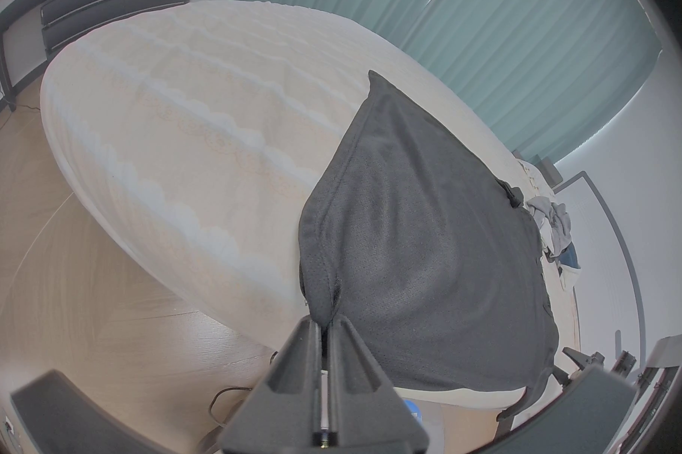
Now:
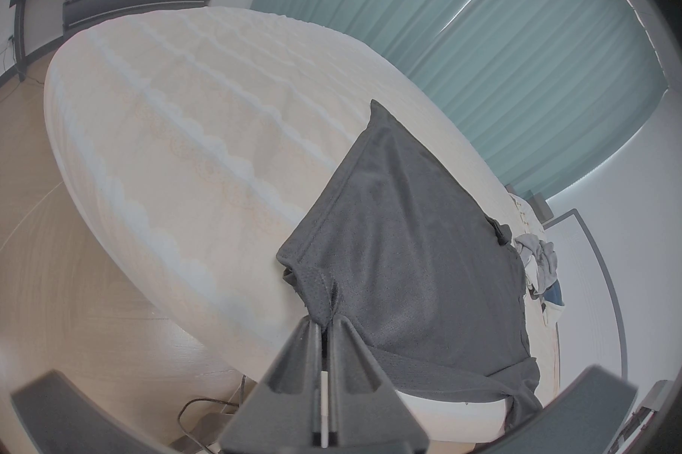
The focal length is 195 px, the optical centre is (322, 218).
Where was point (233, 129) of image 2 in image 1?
[238, 105]
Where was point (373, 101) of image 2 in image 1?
[371, 72]
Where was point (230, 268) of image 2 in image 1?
[252, 232]
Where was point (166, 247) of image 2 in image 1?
[185, 219]
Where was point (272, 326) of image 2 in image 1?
[300, 286]
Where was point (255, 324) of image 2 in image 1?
[283, 286]
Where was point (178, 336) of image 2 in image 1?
[202, 329]
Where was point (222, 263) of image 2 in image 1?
[243, 227]
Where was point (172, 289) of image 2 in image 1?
[193, 261]
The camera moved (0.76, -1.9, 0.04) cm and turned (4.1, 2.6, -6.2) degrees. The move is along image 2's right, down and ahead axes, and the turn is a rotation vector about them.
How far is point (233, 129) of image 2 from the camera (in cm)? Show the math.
In image 1: (238, 105)
Lens distortion: too large to triangulate
Estimated depth ~ 15.2 cm
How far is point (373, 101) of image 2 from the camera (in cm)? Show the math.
In image 1: (371, 72)
Lens distortion: too large to triangulate
Estimated depth ~ 35.3 cm
